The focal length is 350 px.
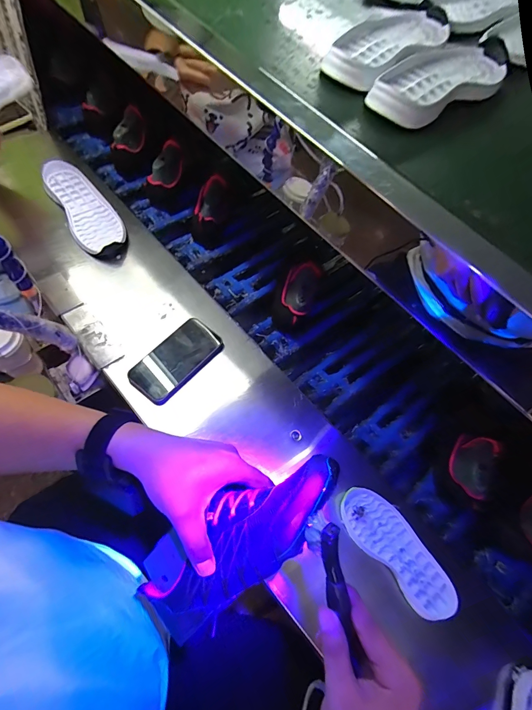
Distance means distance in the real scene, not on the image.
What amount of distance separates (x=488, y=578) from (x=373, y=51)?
0.782m

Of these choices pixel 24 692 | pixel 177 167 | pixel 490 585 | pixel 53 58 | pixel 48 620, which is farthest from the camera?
pixel 53 58

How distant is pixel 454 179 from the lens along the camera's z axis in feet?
1.314

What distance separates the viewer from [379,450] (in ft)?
2.016

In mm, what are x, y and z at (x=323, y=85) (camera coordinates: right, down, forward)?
(71, -330, 468)

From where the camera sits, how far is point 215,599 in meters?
0.295

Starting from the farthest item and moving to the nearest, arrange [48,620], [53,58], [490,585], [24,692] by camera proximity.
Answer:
[53,58]
[490,585]
[48,620]
[24,692]

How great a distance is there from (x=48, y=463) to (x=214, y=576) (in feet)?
0.652

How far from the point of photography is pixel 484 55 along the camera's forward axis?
1.766ft

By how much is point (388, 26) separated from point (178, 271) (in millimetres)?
497

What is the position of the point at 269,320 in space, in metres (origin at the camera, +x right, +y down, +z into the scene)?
(0.006, -0.065, 0.732)

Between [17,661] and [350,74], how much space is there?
64.1cm

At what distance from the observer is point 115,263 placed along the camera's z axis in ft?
2.369

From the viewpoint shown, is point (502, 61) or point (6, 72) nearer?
point (502, 61)

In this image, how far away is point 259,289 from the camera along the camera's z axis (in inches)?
30.65

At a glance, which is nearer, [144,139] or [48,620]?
[48,620]

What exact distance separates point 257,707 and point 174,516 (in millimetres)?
468

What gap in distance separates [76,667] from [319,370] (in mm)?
552

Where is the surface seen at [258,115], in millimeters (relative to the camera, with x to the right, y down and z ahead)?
(-20, -631, 997)

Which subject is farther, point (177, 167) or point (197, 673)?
point (177, 167)

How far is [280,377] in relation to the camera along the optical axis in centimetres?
62.2

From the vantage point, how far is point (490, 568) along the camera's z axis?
53.9 cm

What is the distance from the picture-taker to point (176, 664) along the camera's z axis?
55.8cm
